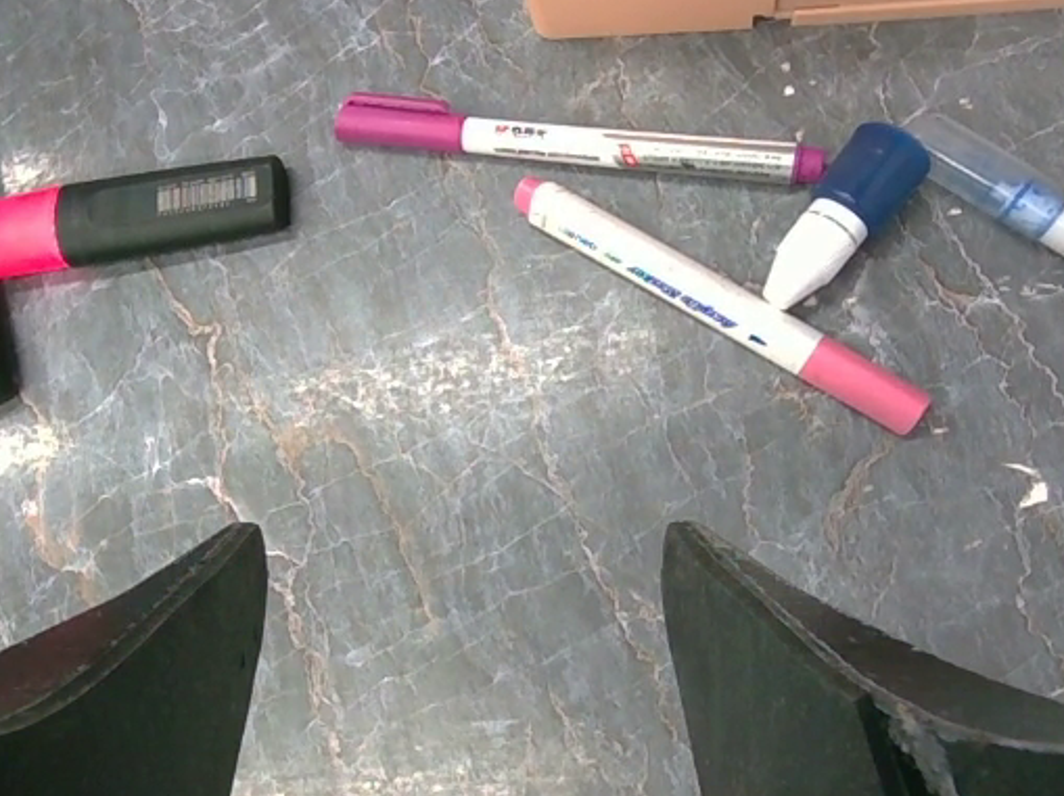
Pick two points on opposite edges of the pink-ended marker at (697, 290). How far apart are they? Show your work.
Actual span ≈ 12.2 cm
Edge pixels: (516, 189), (921, 417)
Span in pixels = √((921 − 516)² + (417 − 189)²) = 465 px
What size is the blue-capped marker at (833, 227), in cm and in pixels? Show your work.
Actual span ≈ 5.2 cm
Edge pixels: (775, 304), (906, 133)
Span in pixels = √((906 − 775)² + (304 − 133)²) = 215 px
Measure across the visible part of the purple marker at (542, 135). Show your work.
Actual span ≈ 14.0 cm
Edge pixels: (338, 115), (825, 163)
Span in pixels = √((825 − 338)² + (163 − 115)²) = 489 px
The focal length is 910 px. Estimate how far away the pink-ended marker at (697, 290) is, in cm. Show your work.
Depth = focal length × actual span / span in pixels = 910 × 12.2 / 465 = 23.9 cm
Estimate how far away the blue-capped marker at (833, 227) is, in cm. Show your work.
Depth = focal length × actual span / span in pixels = 910 × 5.2 / 215 = 22.0 cm
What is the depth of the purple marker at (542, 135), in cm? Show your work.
Depth = focal length × actual span / span in pixels = 910 × 14.0 / 489 = 26.1 cm
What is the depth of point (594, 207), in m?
0.25
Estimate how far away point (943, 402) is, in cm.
22.9
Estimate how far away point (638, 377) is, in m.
0.25
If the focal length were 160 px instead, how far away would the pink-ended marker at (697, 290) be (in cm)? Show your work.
Depth = focal length × actual span / span in pixels = 160 × 12.2 / 465 = 4.2 cm
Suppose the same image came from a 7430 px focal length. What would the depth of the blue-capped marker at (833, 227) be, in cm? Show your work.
Depth = focal length × actual span / span in pixels = 7430 × 5.2 / 215 = 179.7 cm
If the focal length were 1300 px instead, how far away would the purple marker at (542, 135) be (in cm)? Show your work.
Depth = focal length × actual span / span in pixels = 1300 × 14.0 / 489 = 37.2 cm
